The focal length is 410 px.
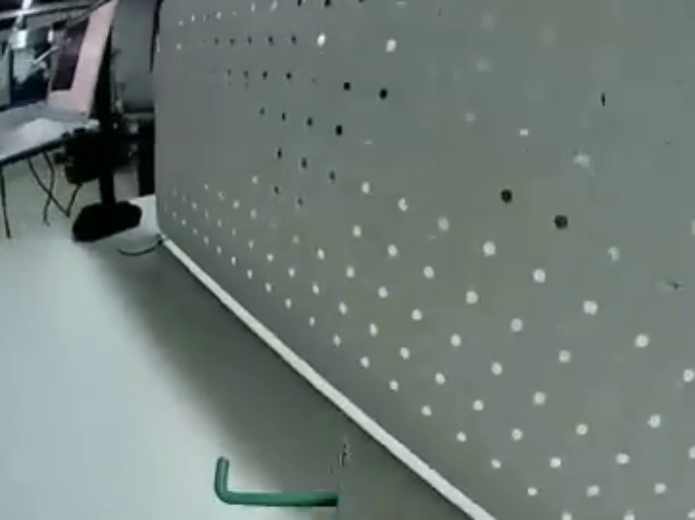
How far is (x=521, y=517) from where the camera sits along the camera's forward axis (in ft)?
0.594

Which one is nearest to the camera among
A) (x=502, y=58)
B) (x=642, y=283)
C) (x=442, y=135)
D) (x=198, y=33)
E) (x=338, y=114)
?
(x=642, y=283)

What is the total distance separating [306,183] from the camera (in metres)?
0.252

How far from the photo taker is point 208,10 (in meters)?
0.288

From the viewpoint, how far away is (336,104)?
218mm

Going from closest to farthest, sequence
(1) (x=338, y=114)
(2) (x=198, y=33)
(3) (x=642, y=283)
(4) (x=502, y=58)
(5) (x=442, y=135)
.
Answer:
(3) (x=642, y=283) < (4) (x=502, y=58) < (5) (x=442, y=135) < (1) (x=338, y=114) < (2) (x=198, y=33)

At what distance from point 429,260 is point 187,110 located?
27.9 centimetres

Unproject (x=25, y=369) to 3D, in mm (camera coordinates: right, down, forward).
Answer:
(-262, 74, 246)

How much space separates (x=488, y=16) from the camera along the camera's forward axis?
14.5 centimetres

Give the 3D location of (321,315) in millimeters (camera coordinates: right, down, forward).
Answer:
(-17, 37, 271)

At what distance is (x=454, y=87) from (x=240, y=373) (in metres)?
0.242

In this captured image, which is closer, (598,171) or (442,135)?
(598,171)

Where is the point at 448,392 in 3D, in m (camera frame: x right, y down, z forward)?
(0.055, 0.070, 0.206)

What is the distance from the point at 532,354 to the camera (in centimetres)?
16.7

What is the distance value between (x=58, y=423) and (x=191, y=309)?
162mm

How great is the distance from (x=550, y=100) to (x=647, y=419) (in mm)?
136

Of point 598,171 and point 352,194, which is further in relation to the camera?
point 352,194

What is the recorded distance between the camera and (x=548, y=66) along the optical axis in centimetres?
13.4

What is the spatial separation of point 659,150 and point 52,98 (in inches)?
39.37

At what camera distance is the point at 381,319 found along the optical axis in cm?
23.2

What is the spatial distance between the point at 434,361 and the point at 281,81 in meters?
0.197

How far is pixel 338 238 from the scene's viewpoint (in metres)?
0.242
